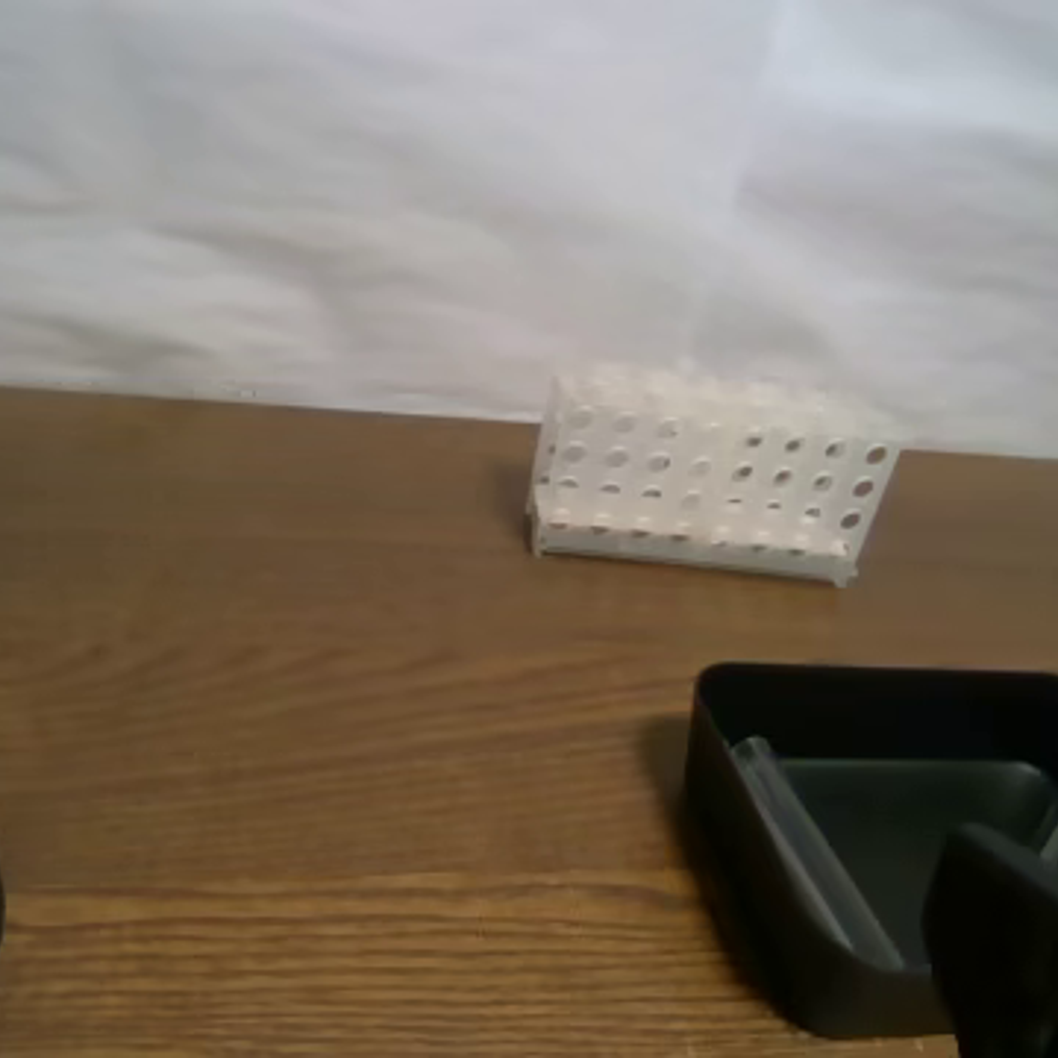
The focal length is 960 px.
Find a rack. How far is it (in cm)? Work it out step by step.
Location: (712, 474)
Opposite edges: (536, 454), (884, 492)
Size in the image = sqrt((884 - 536)^2 + (492 - 454)^2) = 350 px
Actual size ≈ 18.5 cm
Distance from the camera = focal length * actual size / size in the image = 960 * 18.5 / 350 = 50.7 cm
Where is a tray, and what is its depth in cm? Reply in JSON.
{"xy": [718, 771], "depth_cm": 33.3}
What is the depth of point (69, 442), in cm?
55.3
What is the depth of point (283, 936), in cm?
29.2
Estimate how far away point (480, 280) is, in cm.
60.9
